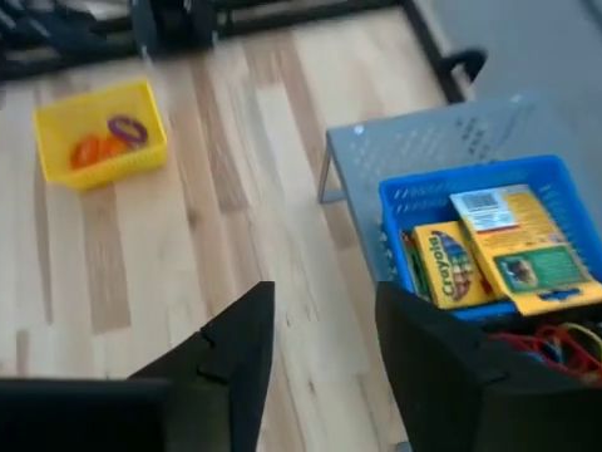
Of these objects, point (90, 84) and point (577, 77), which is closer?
point (90, 84)

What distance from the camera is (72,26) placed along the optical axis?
58.8 cm

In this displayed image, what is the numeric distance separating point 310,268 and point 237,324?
1.430 feet

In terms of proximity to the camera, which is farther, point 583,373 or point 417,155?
point 417,155

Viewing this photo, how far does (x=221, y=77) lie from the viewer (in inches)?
24.18

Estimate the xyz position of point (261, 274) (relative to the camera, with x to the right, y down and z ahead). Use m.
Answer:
(-0.050, 0.060, 0.506)

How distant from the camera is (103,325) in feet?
1.557

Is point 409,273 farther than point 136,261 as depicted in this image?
No

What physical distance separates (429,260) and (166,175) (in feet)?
1.222

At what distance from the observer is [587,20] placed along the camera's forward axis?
183.5 cm

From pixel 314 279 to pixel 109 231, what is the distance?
0.885 feet

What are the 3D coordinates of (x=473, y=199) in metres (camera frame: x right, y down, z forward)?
(0.147, -0.023, 0.353)

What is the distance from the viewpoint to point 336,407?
0.454 meters

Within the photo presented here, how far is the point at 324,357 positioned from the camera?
47.4 centimetres

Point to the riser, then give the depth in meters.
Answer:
[425,138], 0.407 meters

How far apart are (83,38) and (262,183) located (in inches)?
13.64

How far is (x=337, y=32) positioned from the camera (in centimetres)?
65.6

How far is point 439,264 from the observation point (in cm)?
33.5

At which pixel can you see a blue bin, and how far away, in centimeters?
(475,239), 32.9 centimeters

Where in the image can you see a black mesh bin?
(588, 339)
